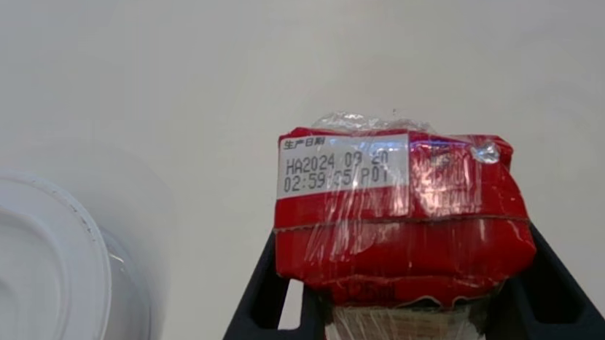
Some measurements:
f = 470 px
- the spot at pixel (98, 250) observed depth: 16.3 cm
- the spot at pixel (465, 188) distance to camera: 7.9 cm
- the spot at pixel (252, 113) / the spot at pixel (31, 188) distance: 9.1 cm
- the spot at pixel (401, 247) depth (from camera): 7.7 cm
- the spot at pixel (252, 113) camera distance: 22.3 cm
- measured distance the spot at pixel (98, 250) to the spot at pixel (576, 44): 23.3 cm
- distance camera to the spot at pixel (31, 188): 17.8 cm
